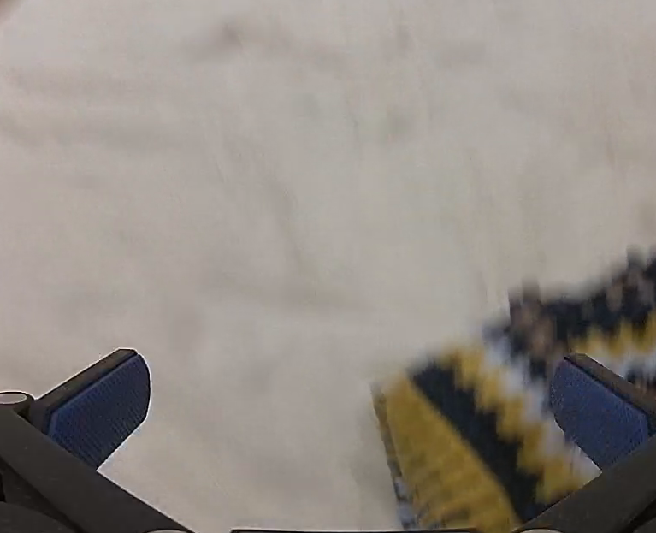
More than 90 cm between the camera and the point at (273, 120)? no
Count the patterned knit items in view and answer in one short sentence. There is one patterned knit item.
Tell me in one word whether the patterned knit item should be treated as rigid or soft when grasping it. Soft
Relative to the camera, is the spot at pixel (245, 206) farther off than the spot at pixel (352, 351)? yes
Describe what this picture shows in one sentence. A gripper with two blue-padded fingers is held over a plain off-white surface, with a yellow, black and white patterned knit item at the lower right.
